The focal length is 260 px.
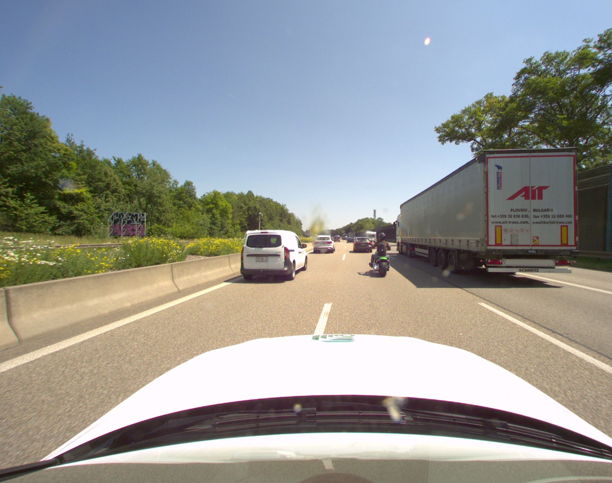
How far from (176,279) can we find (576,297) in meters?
10.4

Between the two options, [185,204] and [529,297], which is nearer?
[529,297]

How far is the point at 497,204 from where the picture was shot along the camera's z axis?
276 inches

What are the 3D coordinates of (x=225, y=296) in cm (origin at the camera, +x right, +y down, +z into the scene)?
(-206, 144, 726)

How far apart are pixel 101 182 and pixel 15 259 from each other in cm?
5020

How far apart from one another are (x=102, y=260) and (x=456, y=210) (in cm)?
1104

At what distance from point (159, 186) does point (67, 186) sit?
1383 cm

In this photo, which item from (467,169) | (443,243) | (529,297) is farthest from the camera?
(443,243)

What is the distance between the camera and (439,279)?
8904 mm

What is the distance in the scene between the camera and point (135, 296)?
642 cm

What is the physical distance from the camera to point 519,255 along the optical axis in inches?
324

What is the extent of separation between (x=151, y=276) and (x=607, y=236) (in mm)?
19469

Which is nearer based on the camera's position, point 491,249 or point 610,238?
point 491,249

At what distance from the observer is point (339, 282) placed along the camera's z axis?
8.74 metres

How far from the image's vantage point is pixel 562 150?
21.8 ft

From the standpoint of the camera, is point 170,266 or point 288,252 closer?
point 170,266

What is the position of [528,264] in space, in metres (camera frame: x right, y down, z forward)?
(6.40, 0.66, 7.04)

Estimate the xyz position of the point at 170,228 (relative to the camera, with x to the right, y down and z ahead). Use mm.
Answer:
(-26238, -2534, 54911)

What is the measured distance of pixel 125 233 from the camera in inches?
1364

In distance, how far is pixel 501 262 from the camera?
7116 millimetres

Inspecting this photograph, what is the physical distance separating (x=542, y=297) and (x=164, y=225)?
196 ft

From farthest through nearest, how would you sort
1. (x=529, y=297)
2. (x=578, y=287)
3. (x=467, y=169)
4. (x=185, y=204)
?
(x=185, y=204) > (x=467, y=169) > (x=578, y=287) > (x=529, y=297)

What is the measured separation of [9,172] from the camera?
32.5 meters
